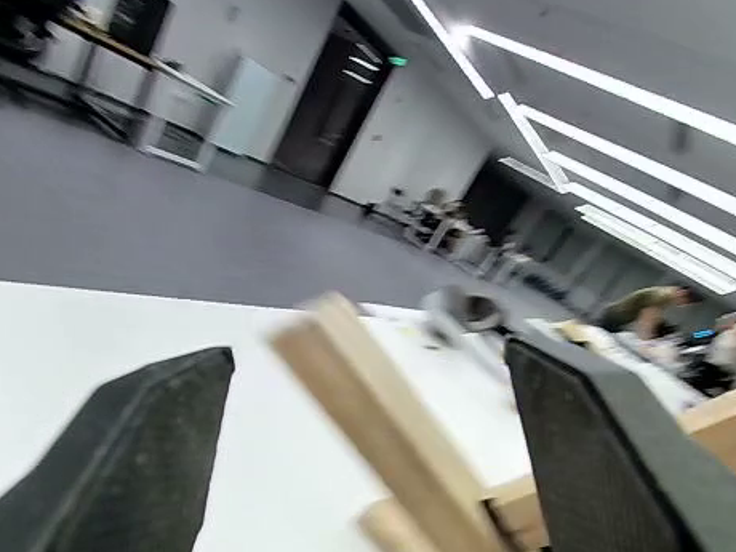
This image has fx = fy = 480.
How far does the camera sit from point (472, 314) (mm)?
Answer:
1084 millimeters.
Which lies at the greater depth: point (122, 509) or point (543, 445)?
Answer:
Point (543, 445).
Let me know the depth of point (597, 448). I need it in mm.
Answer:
65 millimeters.
